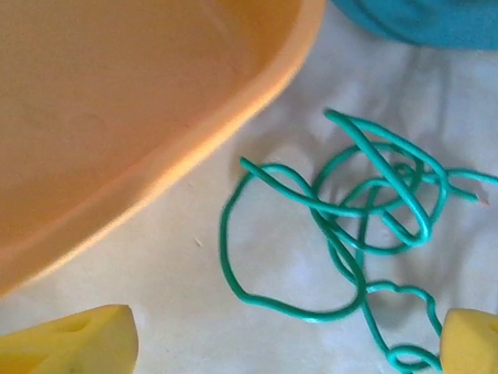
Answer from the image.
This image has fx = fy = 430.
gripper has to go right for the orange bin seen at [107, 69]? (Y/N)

N

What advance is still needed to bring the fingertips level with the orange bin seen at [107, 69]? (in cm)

8.6

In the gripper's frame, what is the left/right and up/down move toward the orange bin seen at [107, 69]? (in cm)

left 6.6, up 3.7

